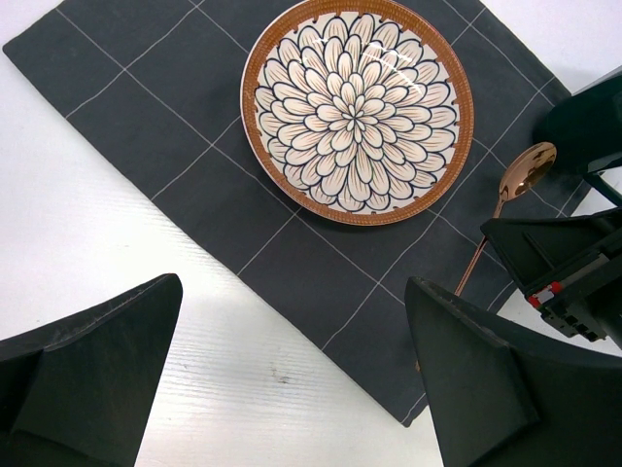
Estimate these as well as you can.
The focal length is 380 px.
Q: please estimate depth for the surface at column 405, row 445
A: 34.0 centimetres
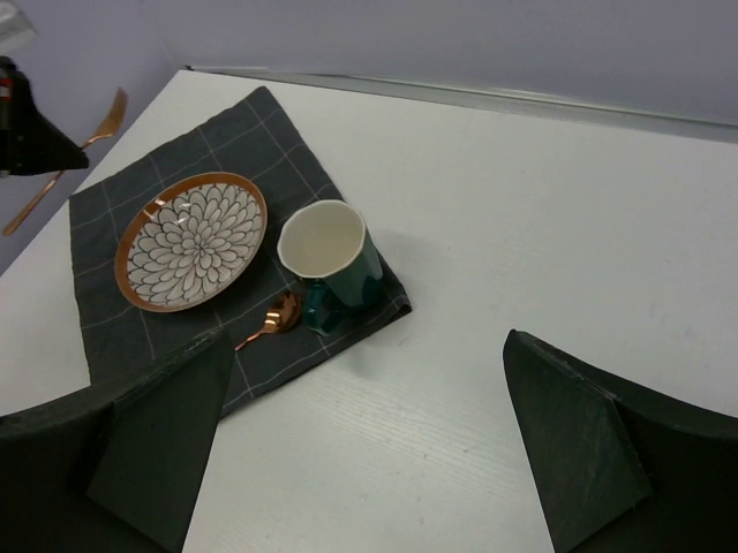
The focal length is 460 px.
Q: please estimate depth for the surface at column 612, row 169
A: 49.5 centimetres
